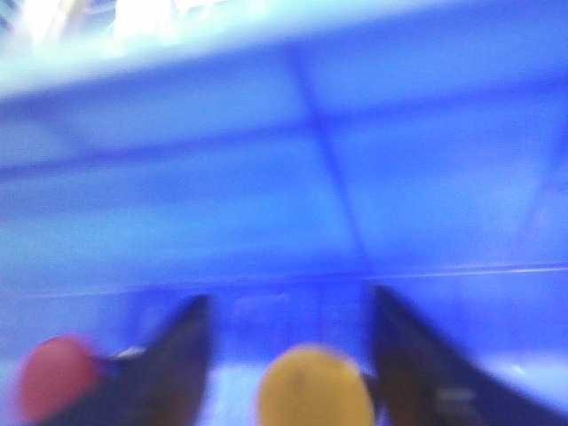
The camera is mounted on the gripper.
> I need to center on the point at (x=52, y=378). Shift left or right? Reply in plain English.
Horizontally, the point at (x=52, y=378) is offset from the gripper to the left.
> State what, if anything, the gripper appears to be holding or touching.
A rounded orange object sits between the dark fingers, but the blur makes it unclear whether they are touching it.
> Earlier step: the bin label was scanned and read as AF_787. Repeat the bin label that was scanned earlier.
AF_787
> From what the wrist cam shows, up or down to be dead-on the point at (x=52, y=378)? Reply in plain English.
Per the wrist feed, pointing the jaws at the point at (x=52, y=378) needs a move down.
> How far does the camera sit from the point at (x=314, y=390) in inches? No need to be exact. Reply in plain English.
In this image, the depth of the point at (x=314, y=390) is roughly 5 in.
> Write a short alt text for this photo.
Blurry close-up from a gripper camera
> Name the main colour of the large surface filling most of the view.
The large surface is bright blue.
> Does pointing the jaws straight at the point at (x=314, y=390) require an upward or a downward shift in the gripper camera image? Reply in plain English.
In my own camera frame, to point at the point at (x=314, y=390) I have to go down.
